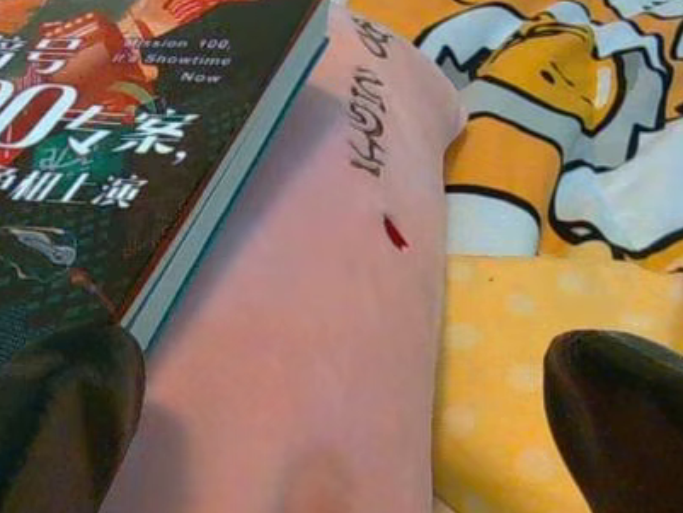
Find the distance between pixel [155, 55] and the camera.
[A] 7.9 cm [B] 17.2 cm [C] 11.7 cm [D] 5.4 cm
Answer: [B]
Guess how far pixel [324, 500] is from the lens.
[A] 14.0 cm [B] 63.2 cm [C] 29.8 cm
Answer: [A]
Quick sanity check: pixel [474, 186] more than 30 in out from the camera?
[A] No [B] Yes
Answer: [A]
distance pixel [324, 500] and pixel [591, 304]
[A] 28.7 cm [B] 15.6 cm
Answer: [B]
